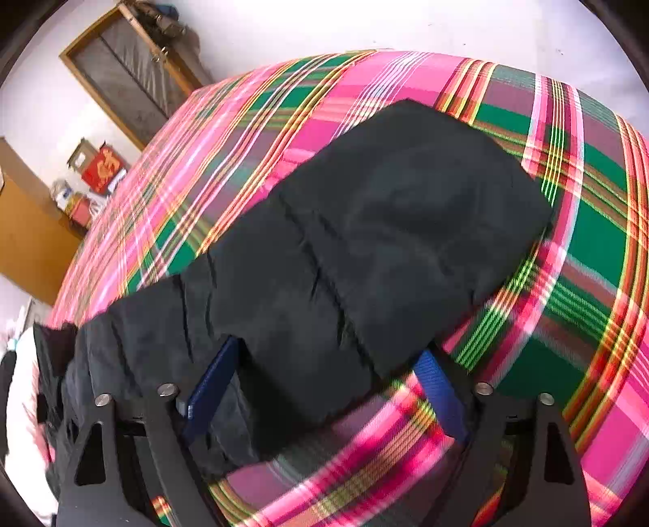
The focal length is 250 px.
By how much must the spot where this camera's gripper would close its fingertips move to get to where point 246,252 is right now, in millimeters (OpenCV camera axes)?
(-47, -49, 17)

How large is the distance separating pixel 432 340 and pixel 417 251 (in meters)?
0.040

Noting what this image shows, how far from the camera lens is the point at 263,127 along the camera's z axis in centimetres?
24.2

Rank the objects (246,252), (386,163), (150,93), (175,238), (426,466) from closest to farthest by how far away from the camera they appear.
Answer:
(426,466) < (386,163) < (246,252) < (175,238) < (150,93)

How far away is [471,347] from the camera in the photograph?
94mm

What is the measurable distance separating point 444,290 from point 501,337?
3.7 centimetres

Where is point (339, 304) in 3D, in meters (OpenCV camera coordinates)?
(0.008, 0.015, 0.114)

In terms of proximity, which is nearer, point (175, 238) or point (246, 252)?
point (246, 252)

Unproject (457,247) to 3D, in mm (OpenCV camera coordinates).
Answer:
(60, -11, 100)

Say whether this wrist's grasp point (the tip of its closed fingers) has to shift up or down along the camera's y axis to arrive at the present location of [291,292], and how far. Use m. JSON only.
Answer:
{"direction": "up", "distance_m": 0.027}

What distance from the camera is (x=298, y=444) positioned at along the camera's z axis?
0.112 metres

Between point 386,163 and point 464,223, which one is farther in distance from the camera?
point 386,163

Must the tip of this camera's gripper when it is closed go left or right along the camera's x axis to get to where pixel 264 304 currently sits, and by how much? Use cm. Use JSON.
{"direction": "left", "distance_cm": 3.2}

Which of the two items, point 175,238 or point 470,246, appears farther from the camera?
point 175,238

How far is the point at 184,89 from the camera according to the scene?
1268 mm

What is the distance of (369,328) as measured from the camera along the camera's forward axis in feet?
0.346

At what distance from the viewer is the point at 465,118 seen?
121 millimetres

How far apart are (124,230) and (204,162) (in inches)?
11.15

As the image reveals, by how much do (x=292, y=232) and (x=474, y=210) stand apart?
97 millimetres

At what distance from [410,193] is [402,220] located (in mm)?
14

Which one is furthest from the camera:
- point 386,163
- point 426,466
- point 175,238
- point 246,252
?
point 175,238

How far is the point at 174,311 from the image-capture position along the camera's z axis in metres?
0.154

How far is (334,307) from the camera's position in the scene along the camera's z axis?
0.377ft

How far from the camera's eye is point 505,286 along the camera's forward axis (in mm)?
94

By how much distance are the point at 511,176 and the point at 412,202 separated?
0.193ft

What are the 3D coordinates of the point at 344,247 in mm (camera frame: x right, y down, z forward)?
(11, -12, 123)

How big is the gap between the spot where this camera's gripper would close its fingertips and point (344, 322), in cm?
2.5
